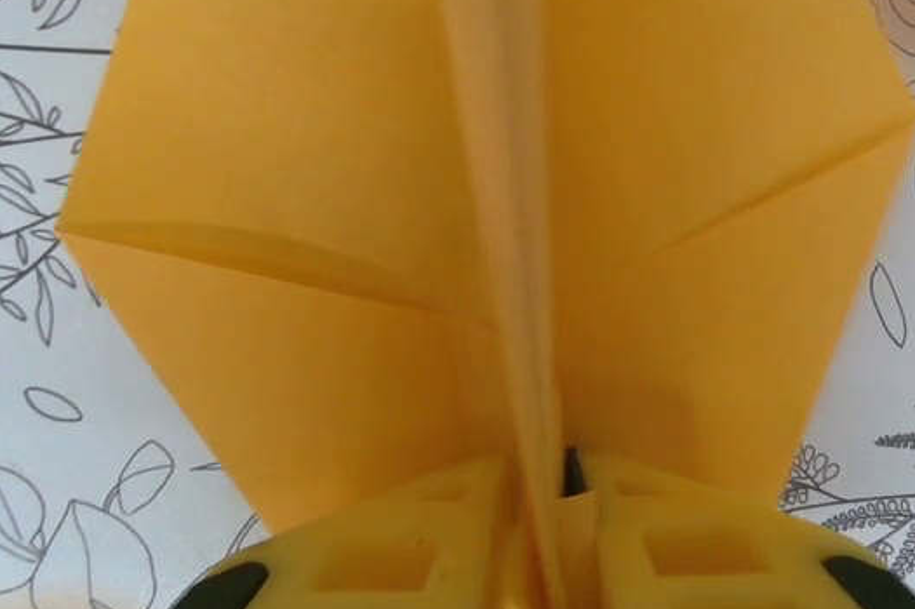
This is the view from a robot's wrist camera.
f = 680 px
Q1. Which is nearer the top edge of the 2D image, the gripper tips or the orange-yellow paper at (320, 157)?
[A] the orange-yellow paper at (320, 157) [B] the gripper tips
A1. A

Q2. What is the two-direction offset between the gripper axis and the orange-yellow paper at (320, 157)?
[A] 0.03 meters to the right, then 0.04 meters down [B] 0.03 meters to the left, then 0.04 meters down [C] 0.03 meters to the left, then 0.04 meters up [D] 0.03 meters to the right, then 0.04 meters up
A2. C

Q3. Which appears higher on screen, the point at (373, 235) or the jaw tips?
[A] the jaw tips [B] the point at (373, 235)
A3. B

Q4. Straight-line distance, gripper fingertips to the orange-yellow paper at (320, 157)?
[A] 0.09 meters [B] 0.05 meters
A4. B

